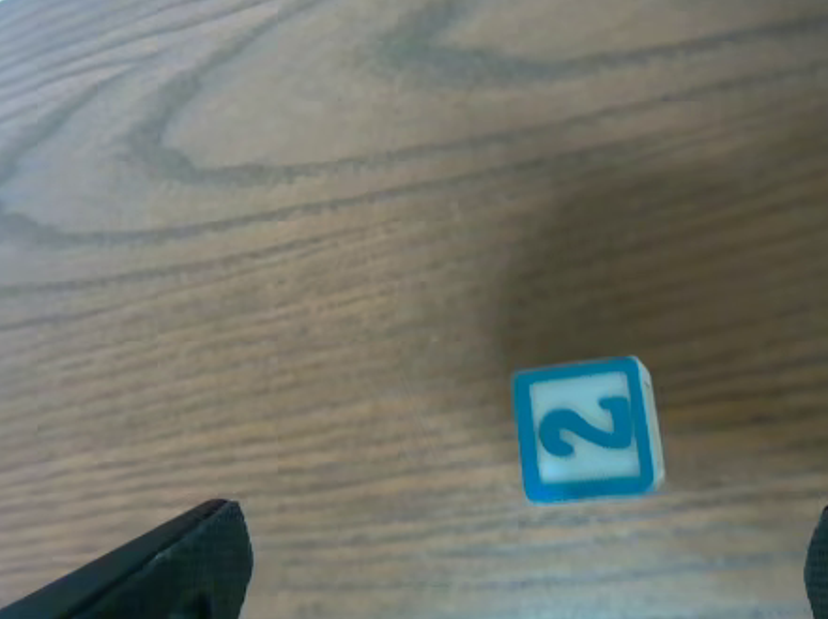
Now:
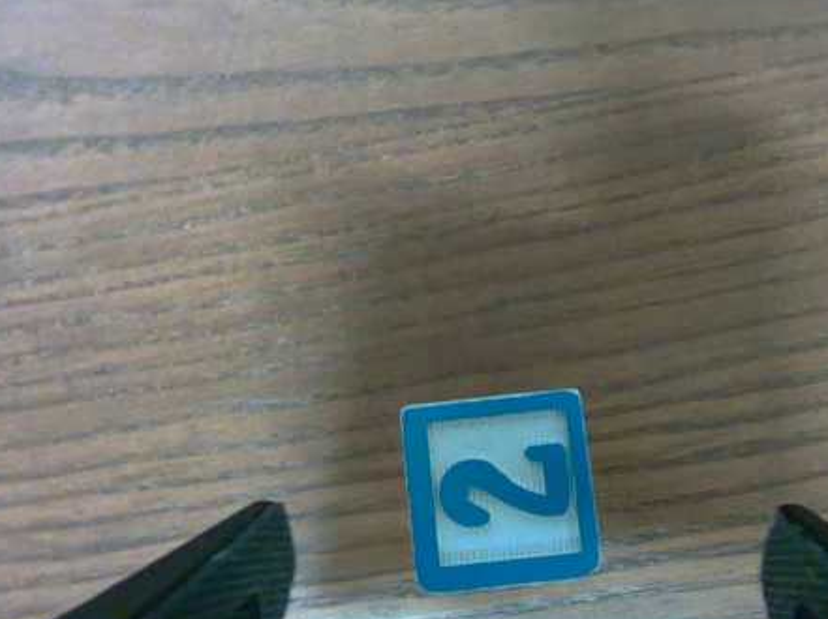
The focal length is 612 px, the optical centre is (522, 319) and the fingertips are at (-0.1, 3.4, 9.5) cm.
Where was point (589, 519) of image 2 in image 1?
[646, 452]
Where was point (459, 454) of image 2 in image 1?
[552, 405]
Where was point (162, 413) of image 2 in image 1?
[354, 396]
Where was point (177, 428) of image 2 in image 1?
[366, 406]
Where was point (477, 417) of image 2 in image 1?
[565, 378]
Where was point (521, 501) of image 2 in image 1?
[596, 438]
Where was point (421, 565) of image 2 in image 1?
[527, 484]
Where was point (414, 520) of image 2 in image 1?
[521, 452]
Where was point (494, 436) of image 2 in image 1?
[577, 391]
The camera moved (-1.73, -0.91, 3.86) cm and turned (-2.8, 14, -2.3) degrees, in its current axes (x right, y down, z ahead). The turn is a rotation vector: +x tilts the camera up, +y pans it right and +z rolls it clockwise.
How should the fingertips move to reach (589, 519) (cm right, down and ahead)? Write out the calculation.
In image 1: (646, 452)
Lens distortion: small
With the camera's turn undone = (646, 452) rotated by (2.8, -14, 2.3) degrees = (490, 421)
Parallax in x = 490 − 589 = -99 px
Pixels from centre = 490 − 522 = -32 px
Depth = (focal length × move right − pixels from centre × move ahead) / parallax = (612 × (-1.73) − (-32) × 3.86) / (-99) = (-1058.76 − (-123.52)) / (-99) = -935.24 / (-99) = 9.4 cm
Right of the camera = (x − centre x) × depth / focal length = (589 − 522) × 9.4 / 612 = 1.0 cm
Down from the camera = (y − centre y) × depth / focal length = (519 − 319) × 9.4 / 612 = 3.1 cm
Offset = (right, down, depth) − fingertips = (1.0, 3.1, 9.4) − (-0.1, 3.4, 9.5) = (1.1, -0.3, -0.1) cm
Would closing now pinch that exact spot? yes
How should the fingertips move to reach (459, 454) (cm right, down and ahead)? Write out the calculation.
In image 1: (552, 405)
Lens distortion: small
With the camera's turn undone = (552, 405) rotated by (2.8, -14, 2.3) degrees = (398, 374)
Parallax in y = 374 − 454 = -80 px
Pixels from centre = 374 − 319 = 55 px
Depth = (focal length × move down − pixels from centre × move ahead) / parallax = (612 × (-0.91) − 55 × 3.86) / (-80) = (-556.92 − 212.3) / (-80) = -769.22 / (-80) = 9.6 cm
Right of the camera = (x − centre x) × depth / focal length = (459 − 522) × 9.6 / 612 = -1.0 cm
Down from the camera = (y − centre y) × depth / focal length = (454 − 319) × 9.6 / 612 = 2.1 cm
Offset = (right, down, depth) − fingertips = (-1.0, 2.1, 9.6) − (-0.1, 3.4, 9.5) = (-0.9, -1.3, 0.1) cm
Would closing now pinch that exact spot? maybe
